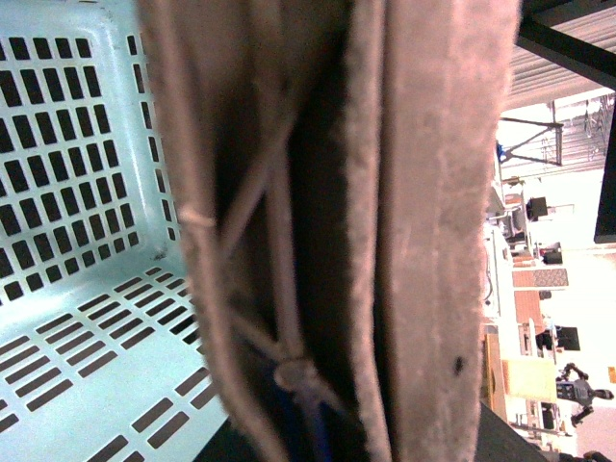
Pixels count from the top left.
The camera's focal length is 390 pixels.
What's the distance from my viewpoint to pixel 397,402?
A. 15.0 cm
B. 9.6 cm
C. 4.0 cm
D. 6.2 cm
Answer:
D. 6.2 cm
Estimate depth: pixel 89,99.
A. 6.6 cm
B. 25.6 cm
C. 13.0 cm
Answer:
C. 13.0 cm
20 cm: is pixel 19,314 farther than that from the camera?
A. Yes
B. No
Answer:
B. No
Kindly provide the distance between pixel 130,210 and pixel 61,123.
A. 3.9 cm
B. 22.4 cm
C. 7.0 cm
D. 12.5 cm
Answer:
A. 3.9 cm
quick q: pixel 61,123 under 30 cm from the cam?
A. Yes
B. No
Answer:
A. Yes
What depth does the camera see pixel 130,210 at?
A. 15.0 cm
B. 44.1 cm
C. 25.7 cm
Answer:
A. 15.0 cm
